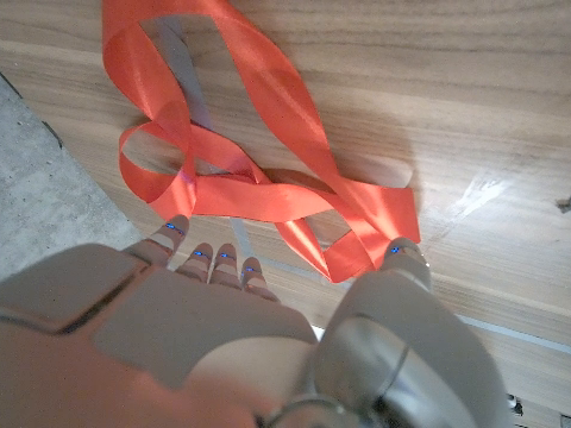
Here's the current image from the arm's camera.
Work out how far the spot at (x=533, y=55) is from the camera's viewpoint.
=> I'd say 12.1cm.
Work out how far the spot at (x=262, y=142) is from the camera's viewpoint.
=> I'd say 21.2cm.
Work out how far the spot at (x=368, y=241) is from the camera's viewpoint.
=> I'd say 21.2cm.
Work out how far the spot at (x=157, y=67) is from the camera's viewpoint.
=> I'd say 18.2cm.
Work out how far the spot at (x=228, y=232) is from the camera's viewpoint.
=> I'd say 35.3cm.
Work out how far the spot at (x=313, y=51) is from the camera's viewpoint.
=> I'd say 14.8cm.
